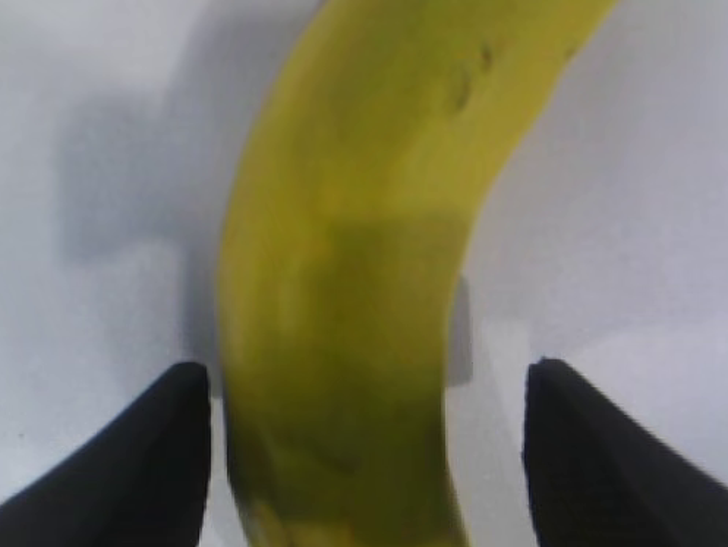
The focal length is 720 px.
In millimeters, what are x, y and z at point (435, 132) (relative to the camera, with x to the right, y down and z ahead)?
(9, -18, 92)

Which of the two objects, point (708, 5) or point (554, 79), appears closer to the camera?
point (554, 79)

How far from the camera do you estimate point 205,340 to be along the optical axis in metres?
0.132

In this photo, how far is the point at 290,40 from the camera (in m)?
0.120

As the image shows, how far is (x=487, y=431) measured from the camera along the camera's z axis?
0.143 meters

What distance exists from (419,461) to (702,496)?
0.036 metres

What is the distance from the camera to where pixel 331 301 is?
3.69 inches

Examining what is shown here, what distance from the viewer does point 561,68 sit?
0.331 feet

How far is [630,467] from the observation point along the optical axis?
86 millimetres

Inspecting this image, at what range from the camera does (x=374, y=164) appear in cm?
9.1

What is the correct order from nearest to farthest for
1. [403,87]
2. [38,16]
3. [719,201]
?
[403,87], [38,16], [719,201]

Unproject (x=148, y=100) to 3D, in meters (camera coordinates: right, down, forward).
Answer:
(-0.036, -0.029, 0.120)

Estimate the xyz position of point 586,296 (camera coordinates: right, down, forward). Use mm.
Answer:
(42, 4, 138)

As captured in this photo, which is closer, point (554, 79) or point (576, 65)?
point (554, 79)

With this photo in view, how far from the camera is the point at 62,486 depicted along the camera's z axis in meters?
0.083

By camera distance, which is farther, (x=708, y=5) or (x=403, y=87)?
(x=708, y=5)

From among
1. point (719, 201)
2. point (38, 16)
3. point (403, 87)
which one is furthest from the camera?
point (719, 201)

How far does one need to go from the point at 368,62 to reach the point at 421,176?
0.053ft

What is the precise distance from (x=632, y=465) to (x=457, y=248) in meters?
0.034

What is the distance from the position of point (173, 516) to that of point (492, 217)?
0.239 feet

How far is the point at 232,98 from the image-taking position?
121mm

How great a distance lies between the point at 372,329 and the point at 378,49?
36 millimetres

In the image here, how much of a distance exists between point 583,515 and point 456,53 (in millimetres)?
61
